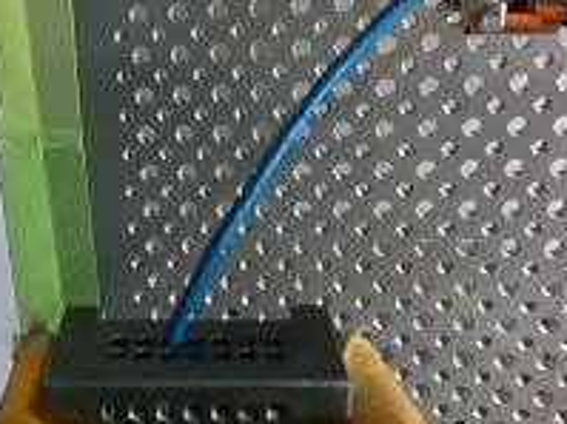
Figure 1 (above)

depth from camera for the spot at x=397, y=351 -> approx. 45.9 cm
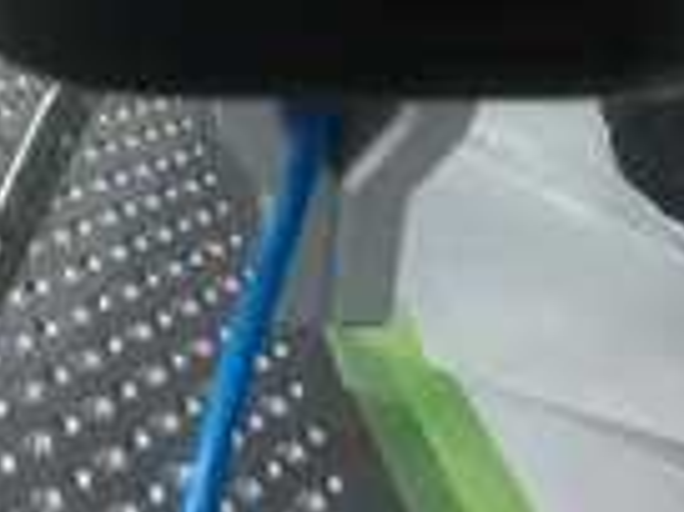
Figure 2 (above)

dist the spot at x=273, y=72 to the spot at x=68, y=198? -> approx. 40.4 cm
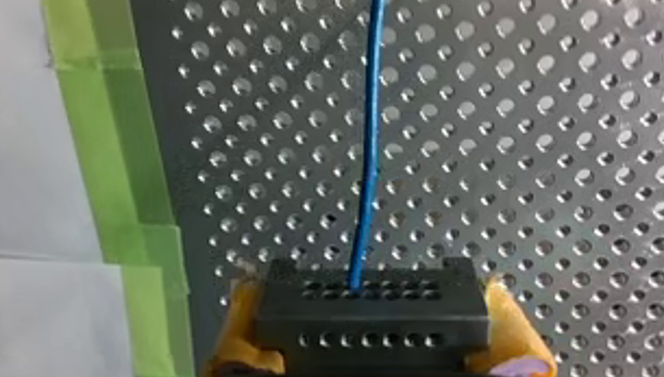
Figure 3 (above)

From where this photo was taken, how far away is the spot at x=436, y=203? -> approx. 36.2 cm
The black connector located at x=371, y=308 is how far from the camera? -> approx. 11.7 cm
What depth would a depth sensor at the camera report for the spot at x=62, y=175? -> approx. 39.7 cm
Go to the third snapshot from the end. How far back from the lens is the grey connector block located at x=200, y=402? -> approx. 11.5 cm
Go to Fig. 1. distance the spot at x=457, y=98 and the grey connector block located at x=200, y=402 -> approx. 33.0 cm
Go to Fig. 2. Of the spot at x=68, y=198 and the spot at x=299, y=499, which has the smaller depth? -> the spot at x=299, y=499
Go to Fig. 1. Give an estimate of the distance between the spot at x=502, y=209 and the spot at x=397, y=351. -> approx. 9.1 cm
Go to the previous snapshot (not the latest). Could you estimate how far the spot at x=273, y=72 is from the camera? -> approx. 8.8 cm
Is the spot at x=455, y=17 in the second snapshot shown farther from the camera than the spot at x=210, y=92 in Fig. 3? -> no
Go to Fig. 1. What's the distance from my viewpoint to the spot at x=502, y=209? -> approx. 43.4 cm
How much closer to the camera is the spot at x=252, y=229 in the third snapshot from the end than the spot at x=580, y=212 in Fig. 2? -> 32.5 cm
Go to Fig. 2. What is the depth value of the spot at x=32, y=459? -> approx. 36.6 cm
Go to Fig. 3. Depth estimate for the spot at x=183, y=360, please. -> approx. 42.4 cm
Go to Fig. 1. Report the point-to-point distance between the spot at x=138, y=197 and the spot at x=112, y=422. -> approx. 34.0 cm
